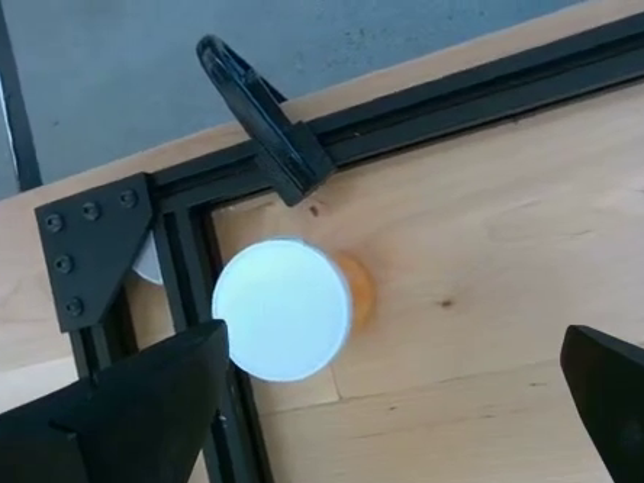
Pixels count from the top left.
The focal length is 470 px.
The white cap near (283,298) lies roughly 52 millimeters from the fingertips.
